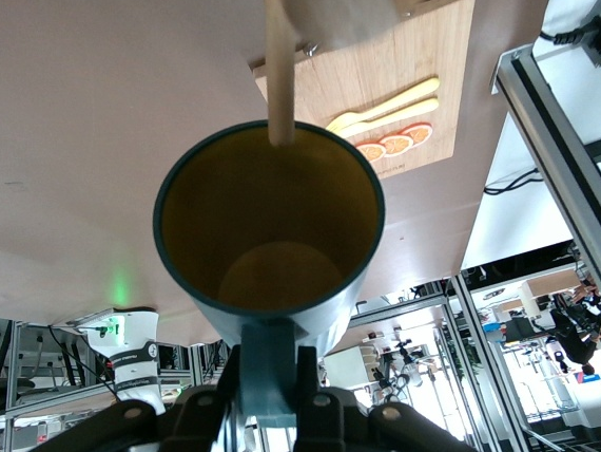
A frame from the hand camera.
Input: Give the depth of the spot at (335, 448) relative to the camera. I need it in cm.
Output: Around 8.9 centimeters.
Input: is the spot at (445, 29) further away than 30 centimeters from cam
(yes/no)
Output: Yes.
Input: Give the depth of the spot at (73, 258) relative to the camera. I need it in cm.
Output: Around 77.6 centimeters.
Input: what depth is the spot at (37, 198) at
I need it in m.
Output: Around 0.580 meters.
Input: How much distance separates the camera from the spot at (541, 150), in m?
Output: Around 0.482 meters.
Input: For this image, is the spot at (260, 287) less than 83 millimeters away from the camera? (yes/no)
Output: No.
